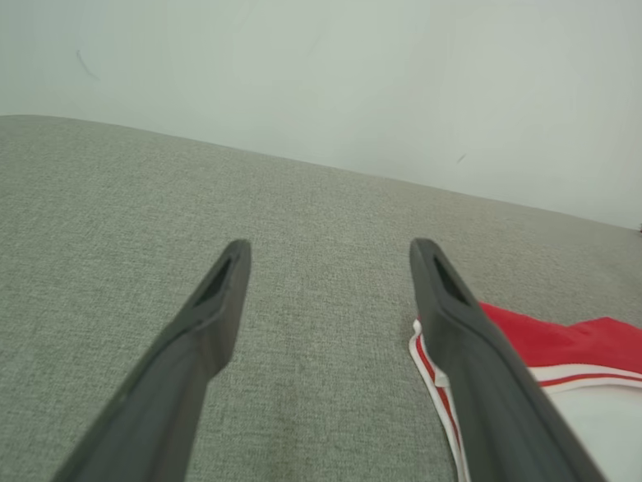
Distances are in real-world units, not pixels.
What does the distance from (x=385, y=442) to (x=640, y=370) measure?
0.488 ft

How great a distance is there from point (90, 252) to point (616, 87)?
0.705 metres

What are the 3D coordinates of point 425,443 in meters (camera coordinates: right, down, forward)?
(0.047, 0.092, 0.187)

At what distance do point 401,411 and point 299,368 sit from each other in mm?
53

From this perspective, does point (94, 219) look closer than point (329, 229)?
Yes

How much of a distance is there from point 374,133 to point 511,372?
0.552m

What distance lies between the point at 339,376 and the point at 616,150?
0.660m

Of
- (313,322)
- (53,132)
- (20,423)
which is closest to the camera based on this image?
(20,423)

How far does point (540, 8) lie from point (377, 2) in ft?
0.730

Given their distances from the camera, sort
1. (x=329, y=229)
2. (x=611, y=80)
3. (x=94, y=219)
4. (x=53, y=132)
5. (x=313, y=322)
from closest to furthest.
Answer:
(x=313, y=322) < (x=94, y=219) < (x=329, y=229) < (x=53, y=132) < (x=611, y=80)

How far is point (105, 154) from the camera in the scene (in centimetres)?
34.4

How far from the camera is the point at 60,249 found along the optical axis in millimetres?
234

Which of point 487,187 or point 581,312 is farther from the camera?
point 487,187

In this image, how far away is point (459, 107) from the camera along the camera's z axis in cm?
57.3

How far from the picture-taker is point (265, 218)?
11.87 inches

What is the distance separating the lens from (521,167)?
629 mm

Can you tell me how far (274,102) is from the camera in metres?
0.556

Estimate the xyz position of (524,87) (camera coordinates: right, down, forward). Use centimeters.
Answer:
(29.5, -22.3, 56.2)

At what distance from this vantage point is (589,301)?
0.309 metres

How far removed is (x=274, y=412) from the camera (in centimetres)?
18.3

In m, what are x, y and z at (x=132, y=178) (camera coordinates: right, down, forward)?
(-0.150, -0.050, 0.315)

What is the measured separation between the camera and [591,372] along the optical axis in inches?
8.19

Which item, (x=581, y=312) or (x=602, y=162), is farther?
(x=602, y=162)
